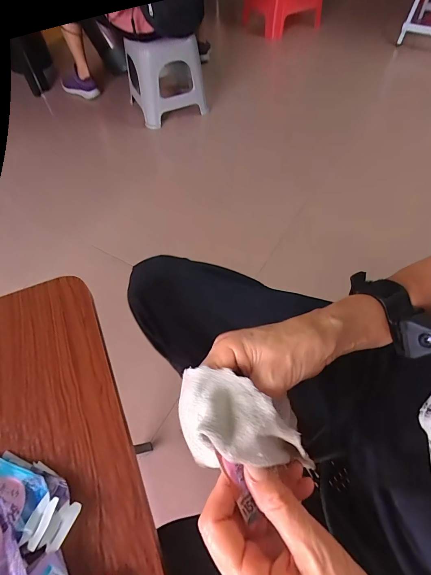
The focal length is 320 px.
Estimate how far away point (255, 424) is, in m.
0.198
